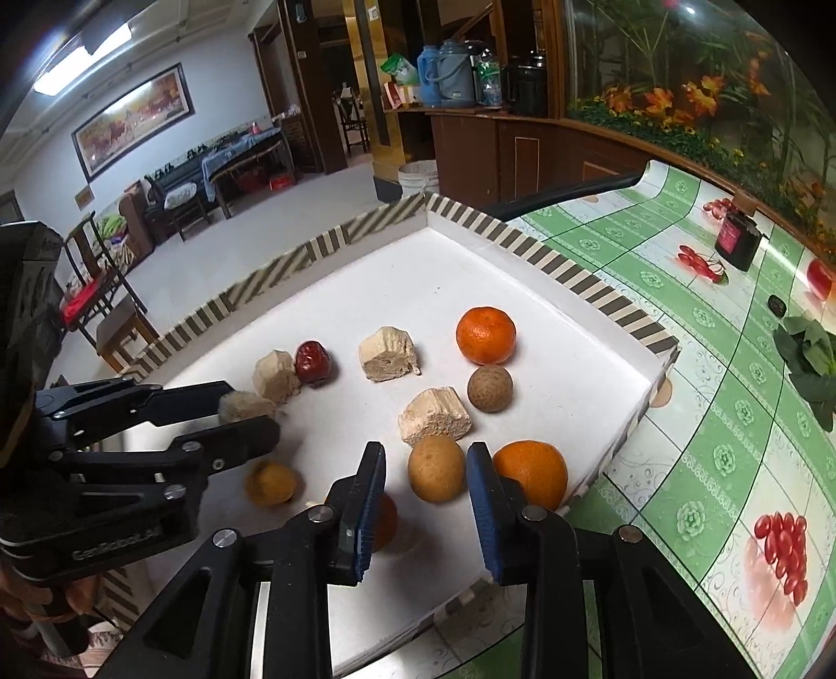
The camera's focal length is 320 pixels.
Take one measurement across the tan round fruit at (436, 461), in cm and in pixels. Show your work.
Real size ≈ 3.0 cm
Endpoints: (436, 434), (436, 504)
Size in pixels = 504 − 434 = 70 px
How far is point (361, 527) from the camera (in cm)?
7.5
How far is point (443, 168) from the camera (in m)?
1.378
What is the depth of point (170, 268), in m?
2.286
